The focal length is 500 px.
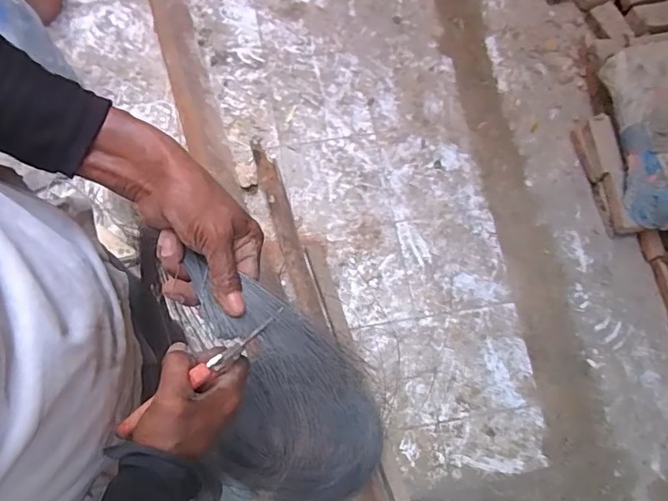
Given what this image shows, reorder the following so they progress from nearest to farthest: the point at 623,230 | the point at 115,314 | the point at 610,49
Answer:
the point at 115,314
the point at 623,230
the point at 610,49

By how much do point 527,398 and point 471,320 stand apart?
25.9 cm

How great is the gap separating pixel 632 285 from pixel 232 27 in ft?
4.693

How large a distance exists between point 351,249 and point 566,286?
627 mm

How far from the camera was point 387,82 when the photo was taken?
161.8cm

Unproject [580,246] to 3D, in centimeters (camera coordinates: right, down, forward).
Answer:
(71.7, -0.4, 147.8)

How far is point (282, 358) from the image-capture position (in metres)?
1.113

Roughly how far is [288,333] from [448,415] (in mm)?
516

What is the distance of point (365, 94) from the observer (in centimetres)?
160.9

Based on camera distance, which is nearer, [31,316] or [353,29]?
[31,316]

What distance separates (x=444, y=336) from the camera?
4.534ft

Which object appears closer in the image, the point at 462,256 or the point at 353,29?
the point at 462,256

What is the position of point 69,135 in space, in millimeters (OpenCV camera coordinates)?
(-197, -84, 383)

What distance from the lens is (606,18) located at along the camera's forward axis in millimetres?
1670

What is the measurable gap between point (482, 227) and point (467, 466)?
0.677 metres

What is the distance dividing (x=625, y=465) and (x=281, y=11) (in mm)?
1672

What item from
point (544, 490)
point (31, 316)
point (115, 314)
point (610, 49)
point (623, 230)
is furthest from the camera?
point (610, 49)

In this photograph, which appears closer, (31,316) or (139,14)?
(31,316)

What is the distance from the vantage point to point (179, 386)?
0.381 m

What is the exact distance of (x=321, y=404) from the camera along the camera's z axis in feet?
3.529

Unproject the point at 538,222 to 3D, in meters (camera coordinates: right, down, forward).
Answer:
(0.602, -0.075, 1.502)

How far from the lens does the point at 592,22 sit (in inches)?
65.72

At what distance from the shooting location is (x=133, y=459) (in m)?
0.366
